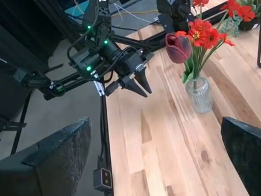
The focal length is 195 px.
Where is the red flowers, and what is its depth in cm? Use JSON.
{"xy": [205, 33], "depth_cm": 35.3}
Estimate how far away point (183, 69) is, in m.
0.65
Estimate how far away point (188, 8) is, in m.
0.67
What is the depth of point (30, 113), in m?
2.31
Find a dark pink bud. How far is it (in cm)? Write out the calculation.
Pixel: (177, 47)
Endpoints: (166, 48), (191, 48)
Size in pixels = 191 - 166 = 25 px
Physical size ~ 3.6 cm
Distance from the camera = focal length * physical size / size in pixels = 195 * 3.6 / 25 = 28.1 cm
